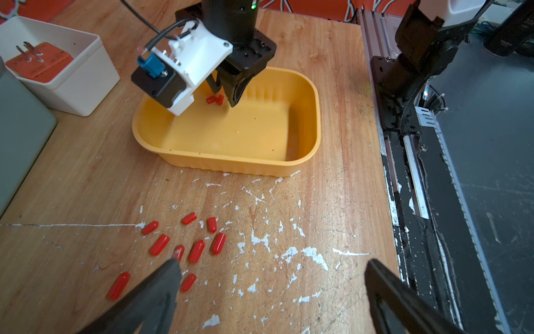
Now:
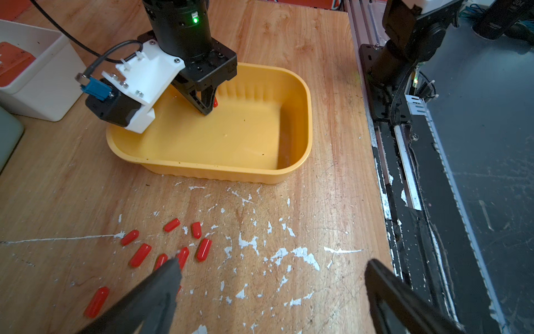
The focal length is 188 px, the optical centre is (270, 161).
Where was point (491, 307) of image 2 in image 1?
[496, 318]
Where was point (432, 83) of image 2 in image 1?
[442, 96]
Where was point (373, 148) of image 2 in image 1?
[382, 156]
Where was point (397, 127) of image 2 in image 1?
[406, 137]
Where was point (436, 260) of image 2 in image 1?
[443, 269]
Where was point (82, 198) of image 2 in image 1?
[107, 188]
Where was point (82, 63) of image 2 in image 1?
[111, 64]
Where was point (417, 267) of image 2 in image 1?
[423, 274]
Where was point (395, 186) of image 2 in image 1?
[403, 194]
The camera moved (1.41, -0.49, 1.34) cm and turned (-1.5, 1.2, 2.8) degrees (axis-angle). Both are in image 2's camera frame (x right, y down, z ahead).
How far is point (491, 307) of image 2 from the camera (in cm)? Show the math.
Same point in image 1: (496, 318)
Lens distortion: small, but non-square pixels can throw off triangulation
Depth ~ 22.8 cm
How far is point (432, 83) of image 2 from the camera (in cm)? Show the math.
Same point in image 1: (442, 96)
Lens distortion: small
Without the rotation = (442, 96) rotated by (1.5, -1.2, -2.8) degrees = (433, 84)
Parallax in x = 433 - 432 = 1 px, too small to triangulate
Depth ~ 38.9 cm
